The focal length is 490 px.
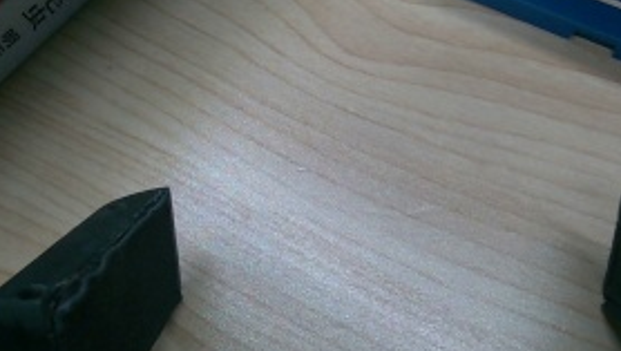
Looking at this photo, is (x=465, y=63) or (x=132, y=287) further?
(x=465, y=63)

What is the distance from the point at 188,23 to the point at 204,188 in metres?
0.05

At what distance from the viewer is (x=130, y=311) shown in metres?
0.07

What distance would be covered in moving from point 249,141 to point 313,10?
1.79 inches

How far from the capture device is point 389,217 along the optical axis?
10.7cm

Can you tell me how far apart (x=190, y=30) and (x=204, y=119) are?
3.0 cm

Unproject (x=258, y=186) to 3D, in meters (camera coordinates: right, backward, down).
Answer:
(-0.012, -0.112, 0.003)

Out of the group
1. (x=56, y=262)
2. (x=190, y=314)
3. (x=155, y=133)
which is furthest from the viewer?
(x=155, y=133)

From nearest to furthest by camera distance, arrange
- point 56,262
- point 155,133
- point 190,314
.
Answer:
point 56,262, point 190,314, point 155,133

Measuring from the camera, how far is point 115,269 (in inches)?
2.66

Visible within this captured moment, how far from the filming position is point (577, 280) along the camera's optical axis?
0.10 m

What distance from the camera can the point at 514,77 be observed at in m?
0.12

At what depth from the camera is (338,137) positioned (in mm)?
117

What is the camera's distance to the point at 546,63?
0.403 ft

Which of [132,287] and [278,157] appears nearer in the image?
[132,287]

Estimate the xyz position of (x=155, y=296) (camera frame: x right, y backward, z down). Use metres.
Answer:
(-0.024, -0.079, 0.019)

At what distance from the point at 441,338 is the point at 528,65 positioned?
2.93 inches

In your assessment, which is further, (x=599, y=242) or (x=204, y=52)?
(x=204, y=52)

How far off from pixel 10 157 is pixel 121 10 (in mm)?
51

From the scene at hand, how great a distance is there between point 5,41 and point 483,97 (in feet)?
0.40

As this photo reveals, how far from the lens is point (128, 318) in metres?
0.07

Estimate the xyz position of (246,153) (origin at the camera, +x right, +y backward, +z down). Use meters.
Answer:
(-0.015, -0.117, -0.005)

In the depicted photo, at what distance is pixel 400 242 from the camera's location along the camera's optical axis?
10.4 cm
